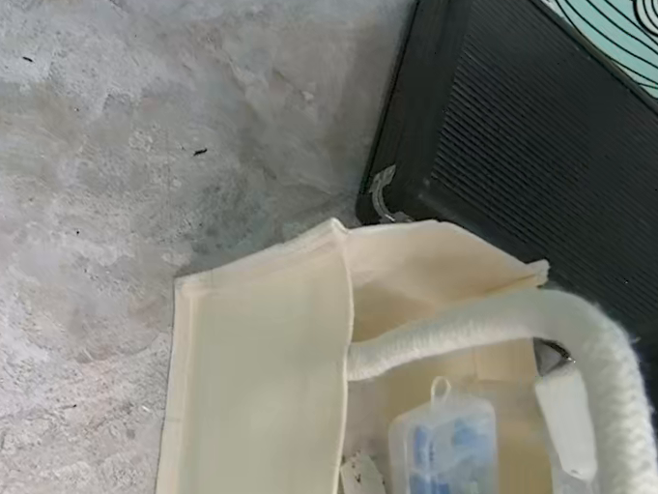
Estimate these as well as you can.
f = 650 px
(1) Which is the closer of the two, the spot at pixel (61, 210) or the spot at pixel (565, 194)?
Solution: The spot at pixel (61, 210).
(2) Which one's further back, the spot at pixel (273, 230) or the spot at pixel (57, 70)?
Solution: The spot at pixel (273, 230).
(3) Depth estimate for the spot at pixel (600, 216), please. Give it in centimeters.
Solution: 52.3 centimetres.
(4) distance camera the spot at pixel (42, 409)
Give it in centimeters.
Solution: 32.1 centimetres.
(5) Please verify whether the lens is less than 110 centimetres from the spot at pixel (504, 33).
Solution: Yes.
